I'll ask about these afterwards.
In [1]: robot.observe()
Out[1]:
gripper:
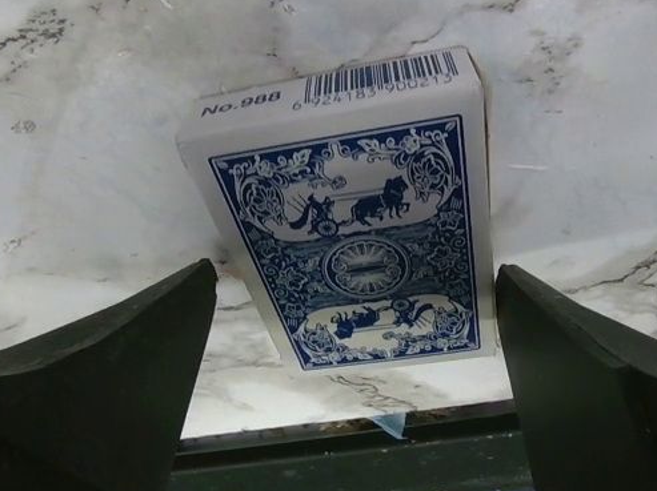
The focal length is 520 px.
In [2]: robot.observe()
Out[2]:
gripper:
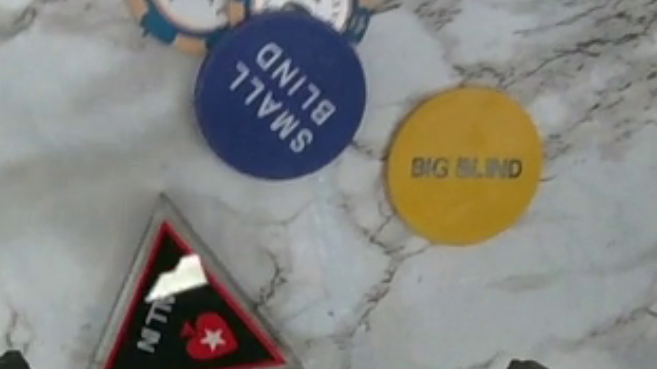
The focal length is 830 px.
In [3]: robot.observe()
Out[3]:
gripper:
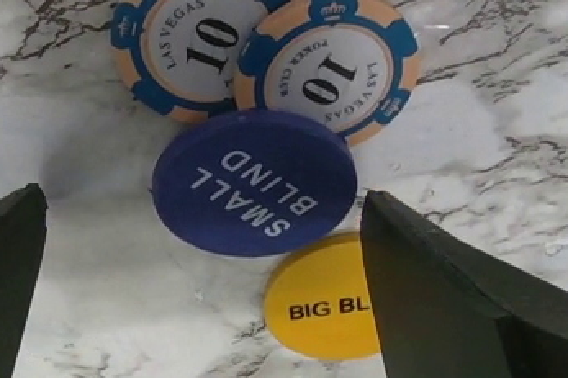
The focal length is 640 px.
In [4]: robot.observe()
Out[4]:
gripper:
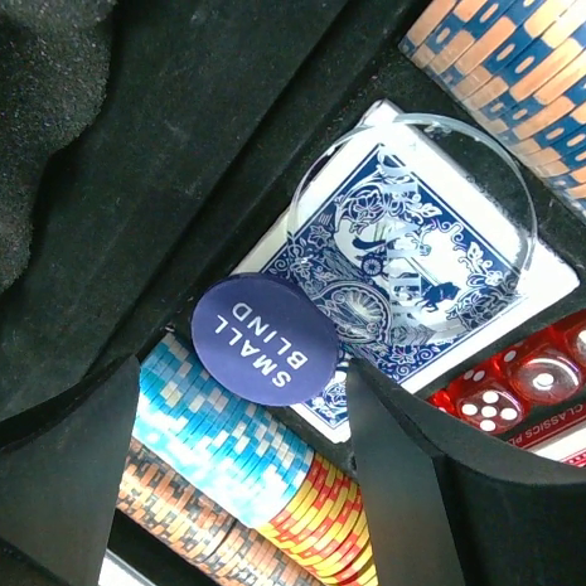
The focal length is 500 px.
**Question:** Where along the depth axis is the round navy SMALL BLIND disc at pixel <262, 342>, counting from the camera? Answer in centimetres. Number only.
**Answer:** 15.3

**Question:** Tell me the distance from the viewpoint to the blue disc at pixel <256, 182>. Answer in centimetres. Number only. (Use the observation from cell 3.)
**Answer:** 14.6

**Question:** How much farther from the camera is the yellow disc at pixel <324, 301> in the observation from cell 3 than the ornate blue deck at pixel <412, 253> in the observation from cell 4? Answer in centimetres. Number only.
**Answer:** 5.3

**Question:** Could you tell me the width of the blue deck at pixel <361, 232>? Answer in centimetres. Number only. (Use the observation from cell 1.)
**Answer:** 6.4

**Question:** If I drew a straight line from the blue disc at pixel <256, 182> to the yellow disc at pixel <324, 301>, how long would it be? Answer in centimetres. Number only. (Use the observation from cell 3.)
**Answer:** 5.1

